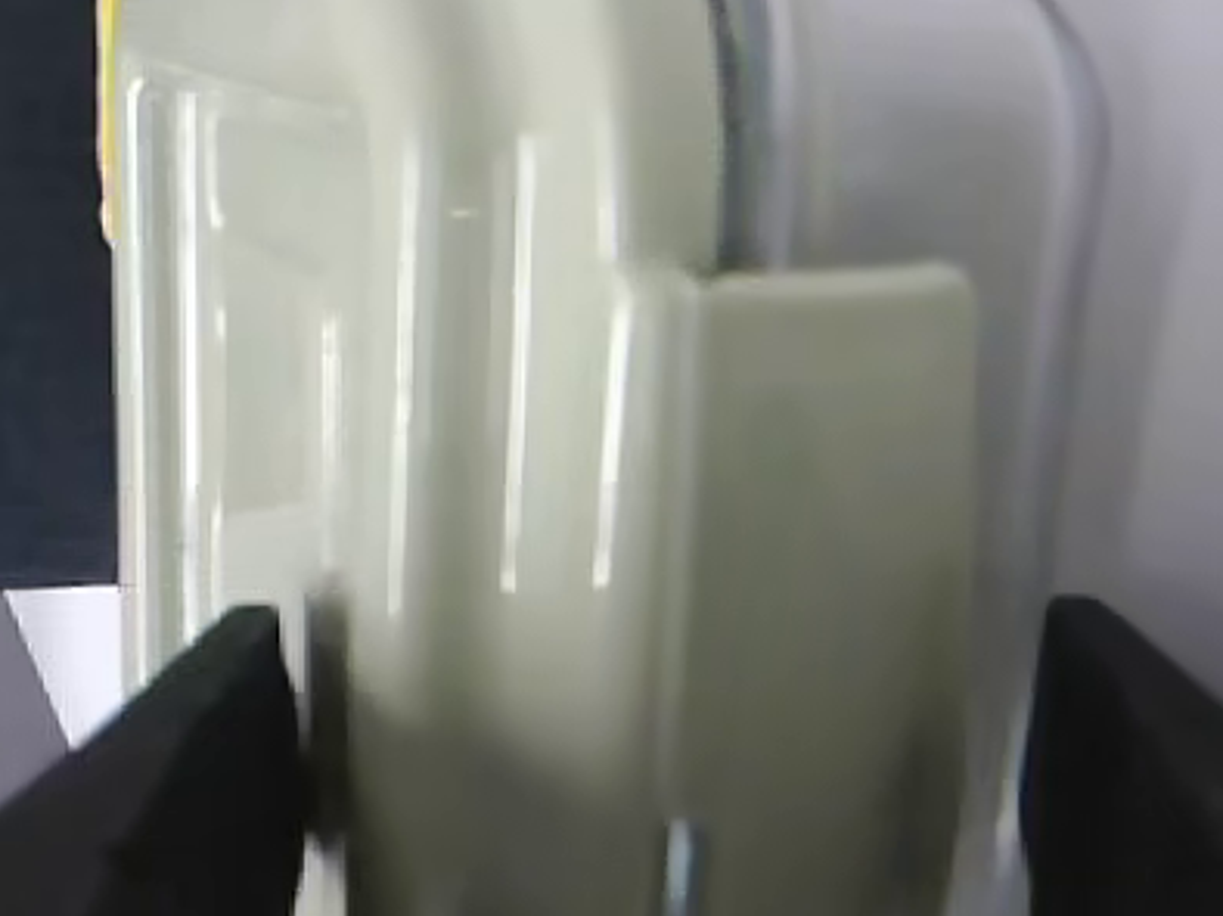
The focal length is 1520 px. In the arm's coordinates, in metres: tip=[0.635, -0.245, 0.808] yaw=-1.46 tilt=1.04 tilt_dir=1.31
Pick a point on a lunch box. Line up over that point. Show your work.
Lunch box: at (575, 318)
Going straight down, the gripper lands at: (926, 650)
Gap right in the picture ≈ 0.028 m (measured in the arm's xy plane; from this camera angle, the point appears left of the landing spot)
Gap up in the picture ≈ 0.033 m
Picture right, in the arm's axes = (cos(yaw), sin(yaw)) = (cos(-1.46), sin(-1.46)) = (0.111, -0.994)
Picture up, in the arm's axes = (-sin(yaw), cos(yaw)) = (0.994, 0.111)
Move = gap right × picture right + gap up × picture up = 0.028 × (0.111, -0.994) + 0.033 × (0.994, 0.111) = (0.036, -0.024) m
Goal = tip + move = (0.635, -0.245) + (0.036, -0.024) = (0.671, -0.269) m
Length of the move = √(0.036² + (-0.024)²) = 0.043 m
Already lined up (within 0.02 m)? 0.043 ≥ 0.02, so no
